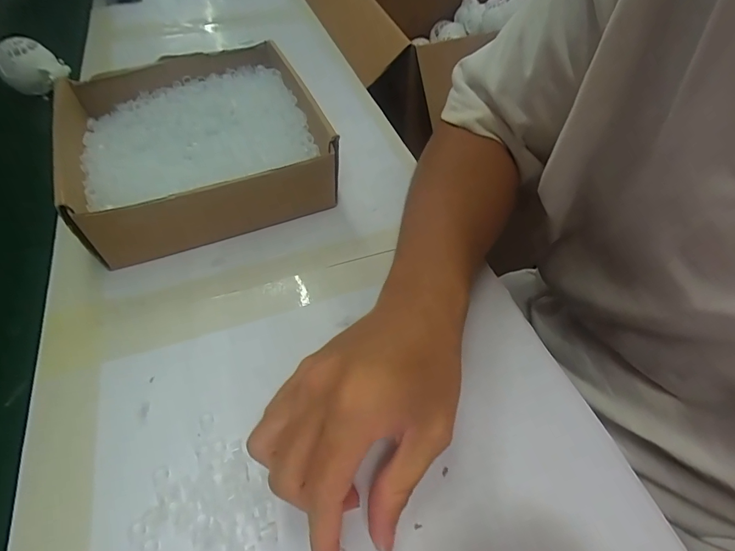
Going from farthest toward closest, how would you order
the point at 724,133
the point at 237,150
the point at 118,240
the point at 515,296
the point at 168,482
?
the point at 515,296 > the point at 237,150 > the point at 118,240 > the point at 168,482 > the point at 724,133

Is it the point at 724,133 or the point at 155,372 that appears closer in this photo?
the point at 724,133

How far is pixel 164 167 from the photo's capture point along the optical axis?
14.41 inches

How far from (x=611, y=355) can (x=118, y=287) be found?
39.7 cm

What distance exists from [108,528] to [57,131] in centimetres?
31.5

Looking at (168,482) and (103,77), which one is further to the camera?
(103,77)

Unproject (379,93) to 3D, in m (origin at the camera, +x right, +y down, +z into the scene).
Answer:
(0.016, -0.249, 0.568)

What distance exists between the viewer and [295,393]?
0.212 meters

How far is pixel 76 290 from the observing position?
1.012 feet

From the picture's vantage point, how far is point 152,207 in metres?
0.301

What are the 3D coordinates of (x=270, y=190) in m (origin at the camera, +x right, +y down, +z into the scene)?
(-0.078, -0.069, 0.334)

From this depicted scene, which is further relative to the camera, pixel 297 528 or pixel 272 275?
pixel 272 275

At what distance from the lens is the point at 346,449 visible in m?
0.185

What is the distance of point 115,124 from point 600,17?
16.26 inches

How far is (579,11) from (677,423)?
284mm

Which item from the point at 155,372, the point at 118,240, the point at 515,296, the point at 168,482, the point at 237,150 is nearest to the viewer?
the point at 168,482

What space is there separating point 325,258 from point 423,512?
19.7 centimetres

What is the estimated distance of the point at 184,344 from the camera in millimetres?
299

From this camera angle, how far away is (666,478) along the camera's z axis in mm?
315

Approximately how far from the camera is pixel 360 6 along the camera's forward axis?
0.911 metres

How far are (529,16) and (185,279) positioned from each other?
12.45 inches

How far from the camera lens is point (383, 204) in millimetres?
386

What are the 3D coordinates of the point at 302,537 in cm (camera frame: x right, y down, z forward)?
(-3.5, 14.1, 22.3)
